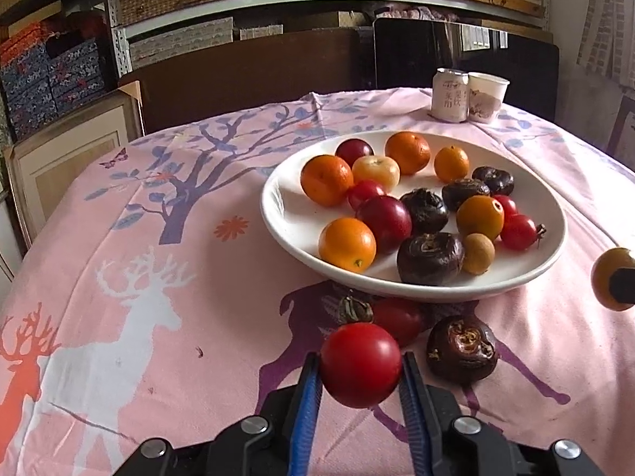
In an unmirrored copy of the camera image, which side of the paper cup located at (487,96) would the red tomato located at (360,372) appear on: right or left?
left
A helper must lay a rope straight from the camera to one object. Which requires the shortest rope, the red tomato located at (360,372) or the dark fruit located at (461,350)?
the red tomato
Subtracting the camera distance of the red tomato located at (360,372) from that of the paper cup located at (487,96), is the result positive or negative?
positive
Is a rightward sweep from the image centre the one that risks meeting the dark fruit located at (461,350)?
yes
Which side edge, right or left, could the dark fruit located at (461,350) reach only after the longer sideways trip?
left
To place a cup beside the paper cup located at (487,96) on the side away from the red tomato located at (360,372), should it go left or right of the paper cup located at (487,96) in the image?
right
